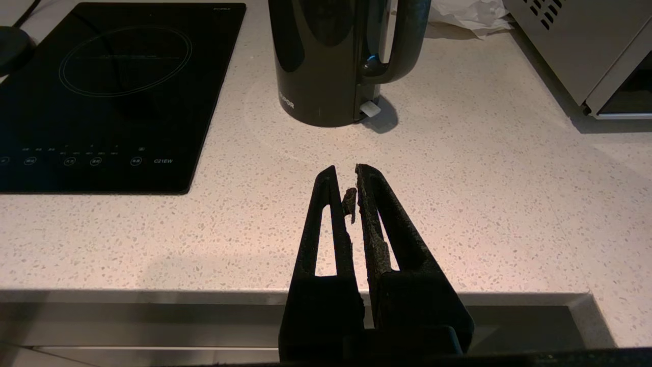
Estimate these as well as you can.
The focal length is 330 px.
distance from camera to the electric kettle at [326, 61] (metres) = 0.314
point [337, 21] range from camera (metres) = 0.282
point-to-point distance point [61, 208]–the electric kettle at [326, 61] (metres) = 0.290
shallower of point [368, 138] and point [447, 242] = point [447, 242]
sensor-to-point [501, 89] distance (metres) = 0.422
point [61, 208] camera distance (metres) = 0.311
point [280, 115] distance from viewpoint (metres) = 0.389
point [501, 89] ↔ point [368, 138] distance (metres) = 0.201
